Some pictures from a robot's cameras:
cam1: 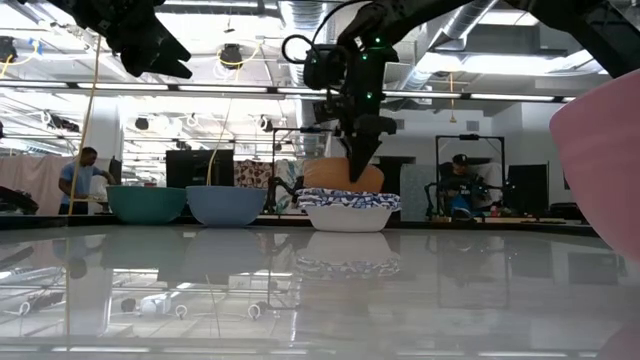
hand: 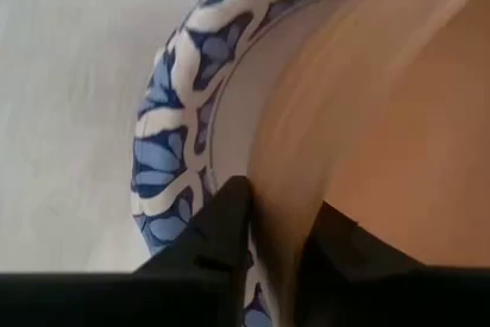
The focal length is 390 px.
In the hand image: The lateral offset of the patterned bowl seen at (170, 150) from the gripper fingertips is 0.026 metres to the left.
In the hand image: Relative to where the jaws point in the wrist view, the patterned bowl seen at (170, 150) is 0.008 metres up.
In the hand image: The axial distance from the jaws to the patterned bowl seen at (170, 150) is 0.011 metres.
